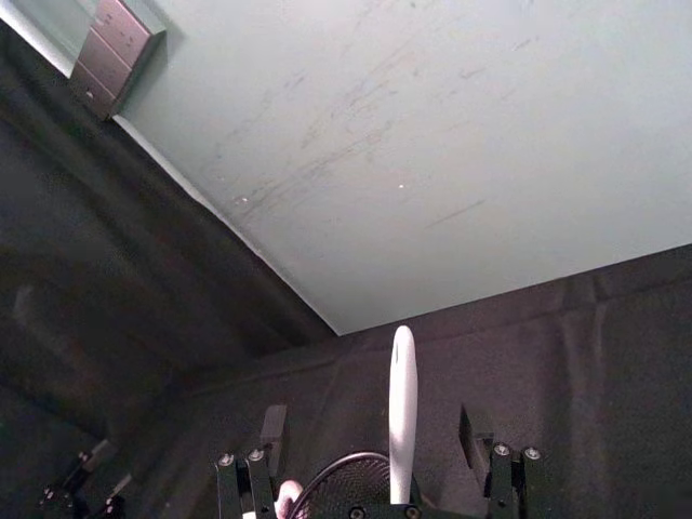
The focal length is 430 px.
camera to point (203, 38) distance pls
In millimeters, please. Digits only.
698

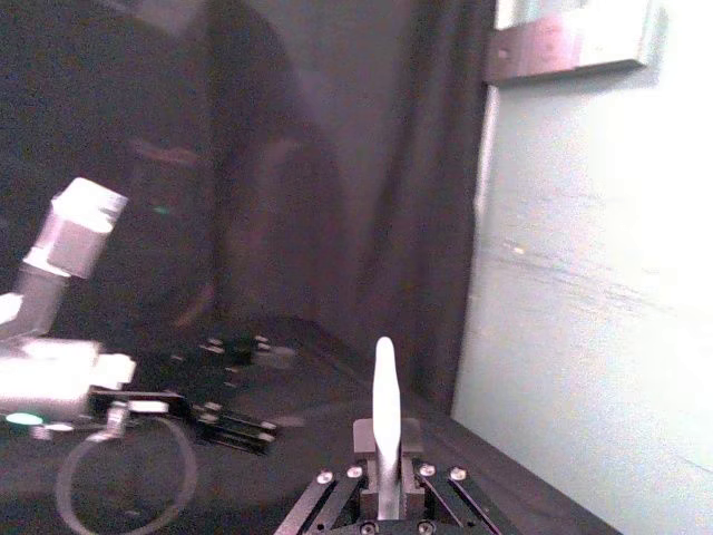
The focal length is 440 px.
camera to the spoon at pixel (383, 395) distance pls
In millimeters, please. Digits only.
151

